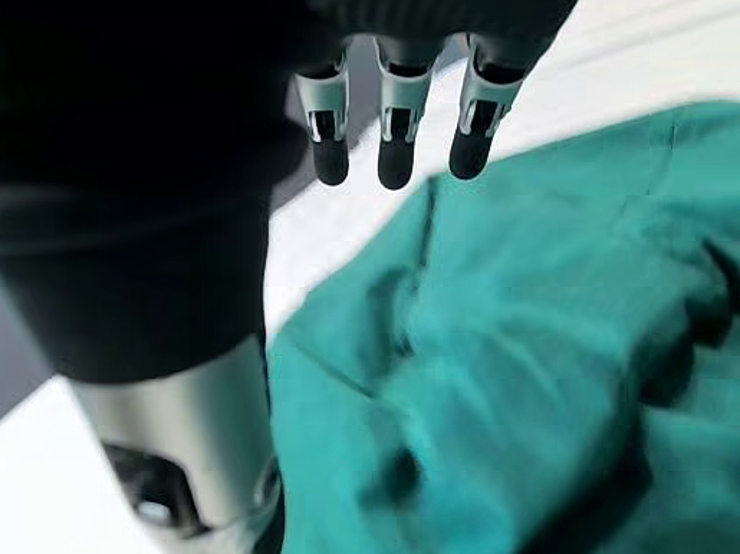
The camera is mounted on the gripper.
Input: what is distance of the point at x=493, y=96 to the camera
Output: Roughly 14.2 centimeters.
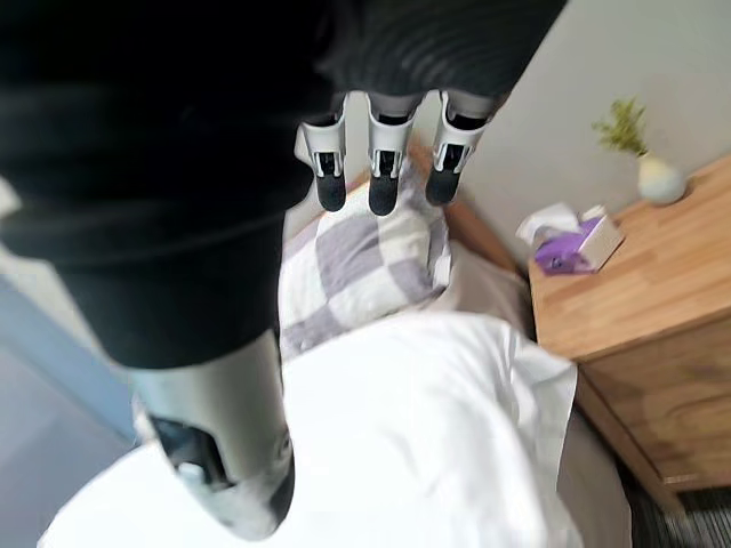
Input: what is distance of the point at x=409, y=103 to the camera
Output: Roughly 10.9 centimeters.
